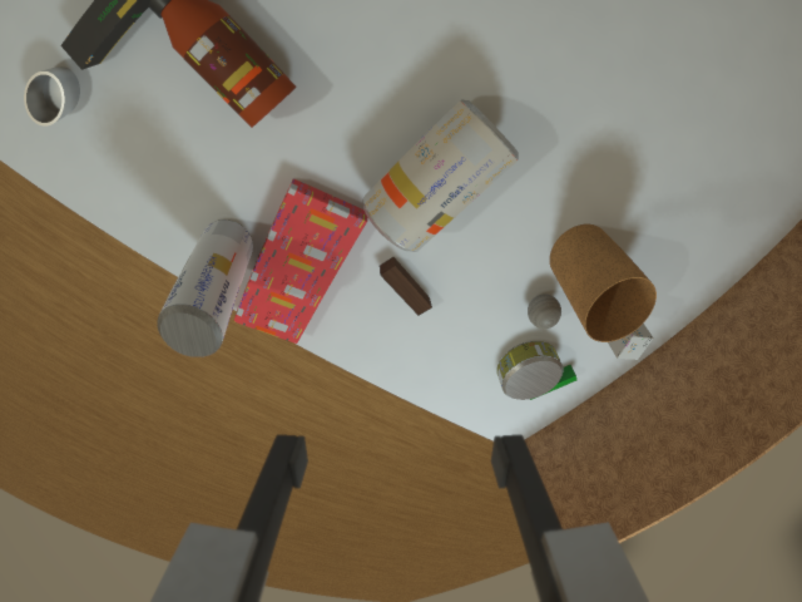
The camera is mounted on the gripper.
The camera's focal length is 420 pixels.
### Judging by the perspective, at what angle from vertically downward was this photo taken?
39 degrees

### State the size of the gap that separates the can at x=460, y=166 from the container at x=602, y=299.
12.2 centimetres

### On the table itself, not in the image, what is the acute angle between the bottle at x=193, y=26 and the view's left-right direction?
54 degrees

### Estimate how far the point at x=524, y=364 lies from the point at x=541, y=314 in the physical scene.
8.1 centimetres

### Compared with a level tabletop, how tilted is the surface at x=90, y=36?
0 degrees

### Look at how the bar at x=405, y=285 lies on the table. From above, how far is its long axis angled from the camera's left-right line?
55 degrees

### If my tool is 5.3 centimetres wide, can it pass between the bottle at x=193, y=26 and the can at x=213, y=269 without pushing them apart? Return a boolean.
true

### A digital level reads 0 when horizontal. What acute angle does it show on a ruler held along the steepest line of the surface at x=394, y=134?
0 degrees

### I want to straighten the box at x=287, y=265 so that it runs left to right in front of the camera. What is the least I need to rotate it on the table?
60 degrees

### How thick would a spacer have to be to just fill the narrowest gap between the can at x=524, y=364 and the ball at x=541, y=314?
4.4 centimetres

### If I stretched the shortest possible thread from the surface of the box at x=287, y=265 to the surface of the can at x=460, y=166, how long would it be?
1.3 centimetres

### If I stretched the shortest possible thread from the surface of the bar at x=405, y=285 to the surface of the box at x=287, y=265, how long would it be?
4.0 centimetres

